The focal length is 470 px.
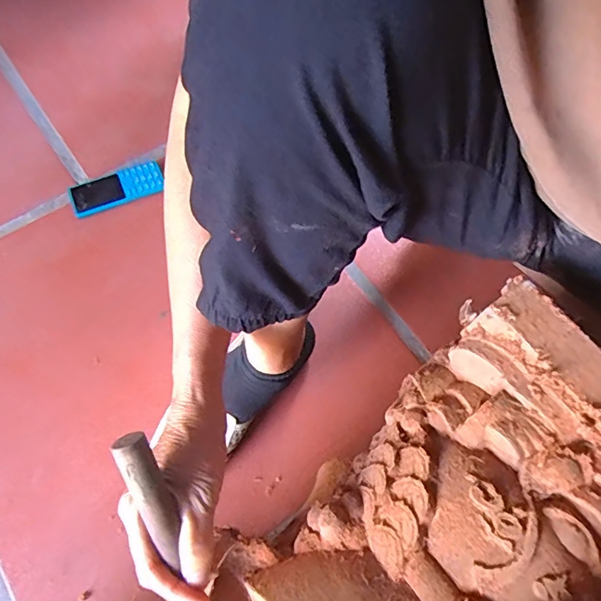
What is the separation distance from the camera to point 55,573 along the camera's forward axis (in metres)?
0.462

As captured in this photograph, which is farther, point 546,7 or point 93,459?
point 93,459

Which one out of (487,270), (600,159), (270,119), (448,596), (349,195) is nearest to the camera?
(270,119)

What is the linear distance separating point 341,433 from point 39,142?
2.533 ft

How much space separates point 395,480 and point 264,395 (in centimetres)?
18.4

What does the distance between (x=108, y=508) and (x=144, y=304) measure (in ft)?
0.788

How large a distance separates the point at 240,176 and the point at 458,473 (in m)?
0.263

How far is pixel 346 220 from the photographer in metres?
0.230

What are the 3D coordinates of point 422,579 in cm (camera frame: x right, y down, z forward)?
(8.1, 18.5, 30.7)

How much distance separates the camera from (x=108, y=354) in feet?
1.834

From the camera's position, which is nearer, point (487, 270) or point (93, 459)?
point (93, 459)

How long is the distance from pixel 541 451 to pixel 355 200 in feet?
0.790

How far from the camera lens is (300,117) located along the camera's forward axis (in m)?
0.167

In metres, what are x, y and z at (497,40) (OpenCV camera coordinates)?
(0.073, -0.096, 0.177)

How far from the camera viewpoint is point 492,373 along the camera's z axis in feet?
1.194

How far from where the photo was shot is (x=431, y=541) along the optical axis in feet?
1.050

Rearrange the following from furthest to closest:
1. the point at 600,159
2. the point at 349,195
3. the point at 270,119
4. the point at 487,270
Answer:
the point at 487,270, the point at 600,159, the point at 349,195, the point at 270,119

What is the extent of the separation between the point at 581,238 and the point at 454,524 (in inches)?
9.73

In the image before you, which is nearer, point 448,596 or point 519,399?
point 448,596

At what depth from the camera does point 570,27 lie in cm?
18.7

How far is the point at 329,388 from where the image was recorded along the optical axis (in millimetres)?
558

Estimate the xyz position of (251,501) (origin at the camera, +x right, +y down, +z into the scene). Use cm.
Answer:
(-5.3, 21.6, 49.4)

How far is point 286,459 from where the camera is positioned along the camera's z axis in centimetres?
52.1
